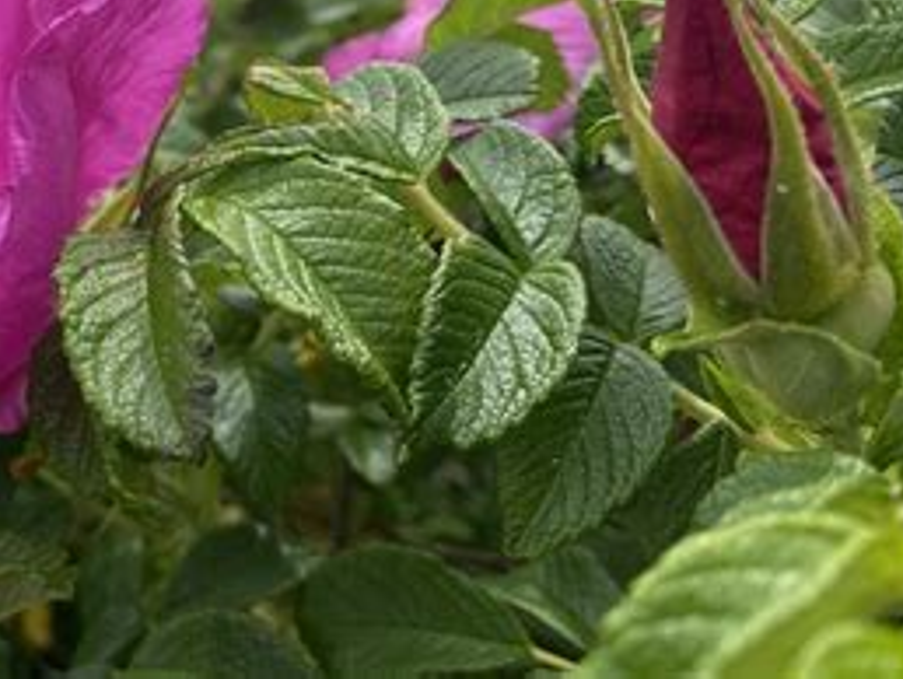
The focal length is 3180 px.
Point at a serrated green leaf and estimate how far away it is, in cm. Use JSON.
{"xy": [327, 257], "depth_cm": 28.2}
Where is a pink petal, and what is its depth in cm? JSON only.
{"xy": [50, 187], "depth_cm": 30.6}
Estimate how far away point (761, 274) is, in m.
0.251
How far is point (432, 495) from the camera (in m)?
0.399
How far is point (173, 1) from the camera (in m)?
0.314
